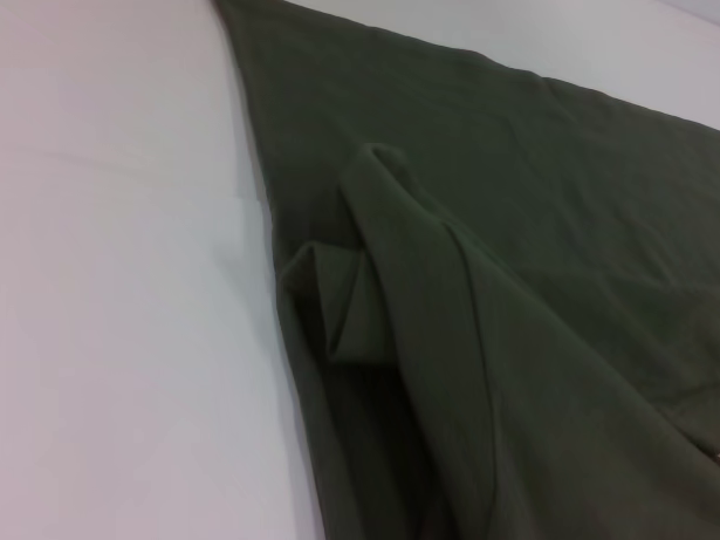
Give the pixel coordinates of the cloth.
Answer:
[452,286]

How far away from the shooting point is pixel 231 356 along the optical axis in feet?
0.77

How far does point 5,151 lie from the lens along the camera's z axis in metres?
0.26

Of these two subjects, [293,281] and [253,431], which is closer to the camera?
[253,431]

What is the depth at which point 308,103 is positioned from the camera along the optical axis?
0.38m

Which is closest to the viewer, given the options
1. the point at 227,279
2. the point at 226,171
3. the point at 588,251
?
the point at 227,279

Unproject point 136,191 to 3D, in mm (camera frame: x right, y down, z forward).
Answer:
(-86, -30, 276)

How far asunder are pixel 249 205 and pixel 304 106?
0.10 meters

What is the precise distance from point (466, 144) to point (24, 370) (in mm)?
285

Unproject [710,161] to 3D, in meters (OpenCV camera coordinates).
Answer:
(0.270, -0.084, 0.560)

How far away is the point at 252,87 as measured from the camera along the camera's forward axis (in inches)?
14.29

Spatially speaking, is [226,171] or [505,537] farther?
[226,171]

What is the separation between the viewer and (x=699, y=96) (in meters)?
0.69

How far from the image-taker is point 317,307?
264mm

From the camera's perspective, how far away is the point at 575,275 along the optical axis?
357 mm

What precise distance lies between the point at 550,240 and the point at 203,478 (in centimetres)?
24.0

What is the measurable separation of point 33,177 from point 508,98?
328 mm

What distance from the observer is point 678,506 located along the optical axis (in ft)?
0.83
